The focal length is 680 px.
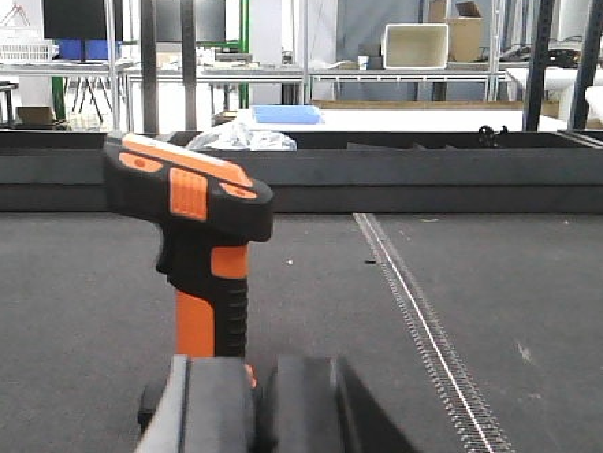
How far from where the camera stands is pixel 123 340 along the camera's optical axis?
54.2cm

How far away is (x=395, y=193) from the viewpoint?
0.945m

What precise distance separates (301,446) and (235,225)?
0.292m

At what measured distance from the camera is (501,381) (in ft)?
1.644

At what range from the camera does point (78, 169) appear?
2.991 ft

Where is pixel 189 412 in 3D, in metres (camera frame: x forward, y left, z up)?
(0.100, 0.017, -0.028)

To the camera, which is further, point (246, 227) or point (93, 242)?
point (93, 242)

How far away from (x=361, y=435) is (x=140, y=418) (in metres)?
0.342

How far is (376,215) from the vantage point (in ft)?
3.088

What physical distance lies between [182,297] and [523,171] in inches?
26.27

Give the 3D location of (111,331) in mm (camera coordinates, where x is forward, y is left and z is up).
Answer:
(556, 157, -88)

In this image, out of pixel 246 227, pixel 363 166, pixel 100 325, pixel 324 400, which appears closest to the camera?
pixel 324 400

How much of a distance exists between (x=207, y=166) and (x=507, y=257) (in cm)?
47.9

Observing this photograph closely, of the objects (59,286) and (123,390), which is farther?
(59,286)

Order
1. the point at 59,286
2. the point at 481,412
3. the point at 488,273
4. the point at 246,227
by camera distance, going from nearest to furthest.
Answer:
the point at 246,227
the point at 481,412
the point at 59,286
the point at 488,273

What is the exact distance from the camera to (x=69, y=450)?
39.4 cm

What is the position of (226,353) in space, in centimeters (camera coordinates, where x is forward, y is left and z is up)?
(41.8, 4.6, -7.9)

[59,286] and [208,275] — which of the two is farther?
[59,286]

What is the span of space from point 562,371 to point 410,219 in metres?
0.419

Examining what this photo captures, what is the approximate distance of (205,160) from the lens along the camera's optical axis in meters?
0.398

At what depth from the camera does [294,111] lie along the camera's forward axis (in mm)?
2355

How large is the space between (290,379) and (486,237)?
77.3cm

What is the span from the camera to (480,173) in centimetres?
94.5
